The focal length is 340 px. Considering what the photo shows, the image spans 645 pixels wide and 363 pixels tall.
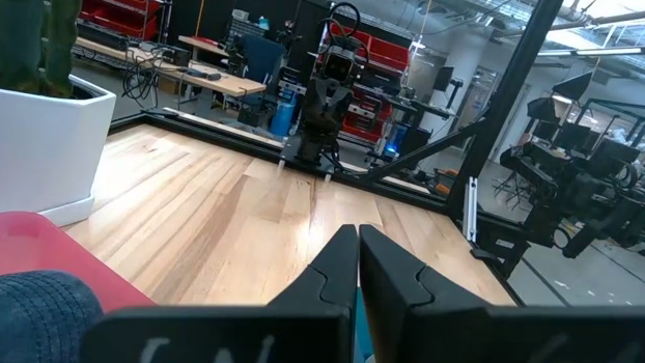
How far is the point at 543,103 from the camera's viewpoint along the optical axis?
4696mm

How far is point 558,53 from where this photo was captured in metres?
4.586

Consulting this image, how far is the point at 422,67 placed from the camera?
4.693m

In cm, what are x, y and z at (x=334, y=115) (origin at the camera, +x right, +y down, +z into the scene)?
(2.1, -11.2, 57.4)

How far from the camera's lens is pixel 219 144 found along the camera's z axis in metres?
0.763

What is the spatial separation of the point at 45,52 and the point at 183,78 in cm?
172.1

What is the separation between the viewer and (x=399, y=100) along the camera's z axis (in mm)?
4351

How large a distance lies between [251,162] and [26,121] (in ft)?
1.462

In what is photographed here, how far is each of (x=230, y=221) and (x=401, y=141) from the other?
4311mm

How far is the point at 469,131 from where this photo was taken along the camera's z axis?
0.733m

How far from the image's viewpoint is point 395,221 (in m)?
0.672

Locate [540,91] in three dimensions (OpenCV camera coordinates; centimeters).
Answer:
(319.2, -131.1, 481.5)

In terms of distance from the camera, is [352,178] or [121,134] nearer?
[121,134]

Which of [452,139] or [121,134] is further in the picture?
[452,139]

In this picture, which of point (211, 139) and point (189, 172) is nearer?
point (189, 172)

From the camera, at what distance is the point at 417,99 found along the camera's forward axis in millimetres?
4628

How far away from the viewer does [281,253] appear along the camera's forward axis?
0.441m

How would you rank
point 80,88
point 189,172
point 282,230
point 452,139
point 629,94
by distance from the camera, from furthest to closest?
1. point 629,94
2. point 452,139
3. point 189,172
4. point 282,230
5. point 80,88

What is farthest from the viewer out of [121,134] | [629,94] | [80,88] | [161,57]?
[629,94]

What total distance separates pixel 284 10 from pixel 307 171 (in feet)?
15.365

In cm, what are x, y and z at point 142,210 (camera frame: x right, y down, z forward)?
(-23.1, 3.7, 43.3)

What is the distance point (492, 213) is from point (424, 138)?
3.653m

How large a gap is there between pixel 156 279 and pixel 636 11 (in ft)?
19.103
